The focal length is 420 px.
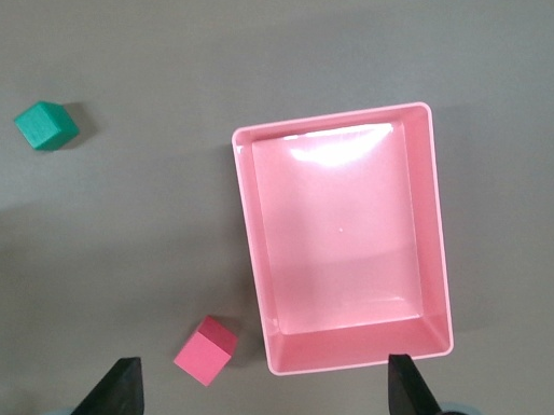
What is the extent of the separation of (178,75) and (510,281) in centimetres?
56.6

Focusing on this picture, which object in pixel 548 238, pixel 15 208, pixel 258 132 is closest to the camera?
pixel 258 132

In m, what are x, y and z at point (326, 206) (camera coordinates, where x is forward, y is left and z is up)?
(0.603, -0.071, 0.002)

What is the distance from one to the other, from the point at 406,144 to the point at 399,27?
16.0 centimetres

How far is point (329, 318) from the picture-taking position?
62.5 cm

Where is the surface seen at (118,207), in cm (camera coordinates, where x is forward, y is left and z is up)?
(62.7, 23.5, 0.0)

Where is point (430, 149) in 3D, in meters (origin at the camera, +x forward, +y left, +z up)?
(0.496, -0.186, 0.070)

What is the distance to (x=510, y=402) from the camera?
2.044 feet

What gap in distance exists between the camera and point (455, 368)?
622mm

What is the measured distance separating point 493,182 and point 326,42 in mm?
308

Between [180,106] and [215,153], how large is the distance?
0.270 feet

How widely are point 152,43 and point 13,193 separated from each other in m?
0.31

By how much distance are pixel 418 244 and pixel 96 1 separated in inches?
22.36

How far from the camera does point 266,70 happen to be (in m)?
0.58

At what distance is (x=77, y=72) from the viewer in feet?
1.98

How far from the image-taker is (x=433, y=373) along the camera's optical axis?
62.6 centimetres

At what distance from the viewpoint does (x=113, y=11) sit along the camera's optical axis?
1.930ft

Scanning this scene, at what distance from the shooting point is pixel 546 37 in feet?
1.80

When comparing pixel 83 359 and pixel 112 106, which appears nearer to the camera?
pixel 112 106

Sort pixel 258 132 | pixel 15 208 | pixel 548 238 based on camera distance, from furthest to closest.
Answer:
pixel 15 208
pixel 548 238
pixel 258 132

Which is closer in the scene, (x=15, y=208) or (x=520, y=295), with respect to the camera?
(x=520, y=295)

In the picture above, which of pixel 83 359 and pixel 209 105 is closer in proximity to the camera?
pixel 209 105

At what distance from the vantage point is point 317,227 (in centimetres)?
60.9
